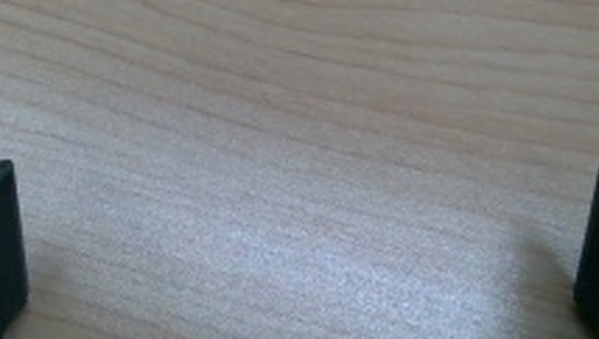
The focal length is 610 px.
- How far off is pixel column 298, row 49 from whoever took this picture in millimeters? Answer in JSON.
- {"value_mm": 119}
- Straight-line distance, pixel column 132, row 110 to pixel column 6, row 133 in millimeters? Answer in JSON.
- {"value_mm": 23}
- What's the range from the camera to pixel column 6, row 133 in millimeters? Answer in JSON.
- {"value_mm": 108}
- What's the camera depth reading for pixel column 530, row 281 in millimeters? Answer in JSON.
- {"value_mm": 103}
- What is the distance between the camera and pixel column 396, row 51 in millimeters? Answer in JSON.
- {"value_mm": 121}
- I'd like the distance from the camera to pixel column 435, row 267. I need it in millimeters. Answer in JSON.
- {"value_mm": 103}
